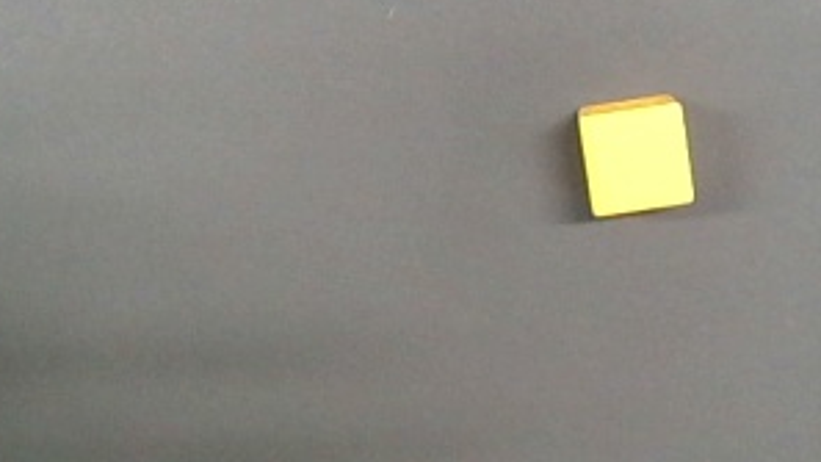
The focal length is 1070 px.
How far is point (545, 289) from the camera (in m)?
0.586
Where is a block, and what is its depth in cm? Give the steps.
Pixel: (634, 139)
Edges: (628, 99), (644, 211)
Apparent size = √((644 − 628)² + (211 − 99)²) = 113 px
Actual size ≈ 5.5 cm
Distance from the camera = focal length × actual size / apparent size = 1070 × 5.5 / 113 = 52.1 cm
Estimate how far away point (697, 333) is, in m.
0.586
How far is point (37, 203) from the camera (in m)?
0.594
